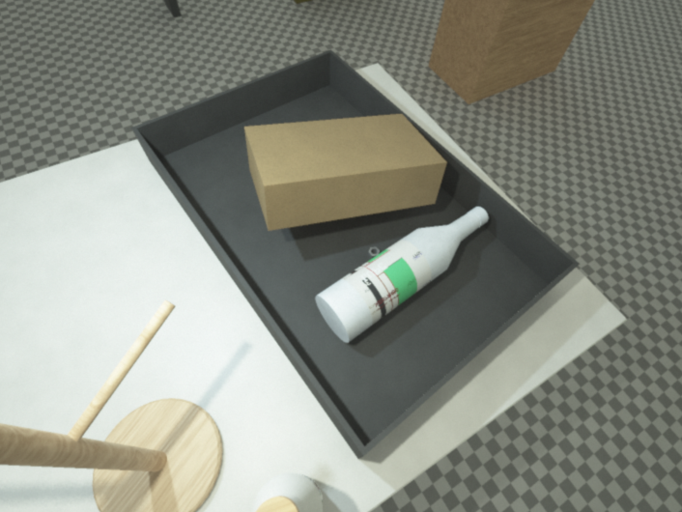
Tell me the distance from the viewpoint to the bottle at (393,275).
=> 20.2 inches
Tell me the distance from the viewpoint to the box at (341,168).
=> 20.1 inches
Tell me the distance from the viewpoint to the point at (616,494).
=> 46.8 inches
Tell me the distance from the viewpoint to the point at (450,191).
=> 26.7 inches
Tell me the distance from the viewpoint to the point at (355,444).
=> 16.1 inches
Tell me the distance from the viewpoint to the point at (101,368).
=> 20.2 inches
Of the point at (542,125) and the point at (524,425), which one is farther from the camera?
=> the point at (542,125)
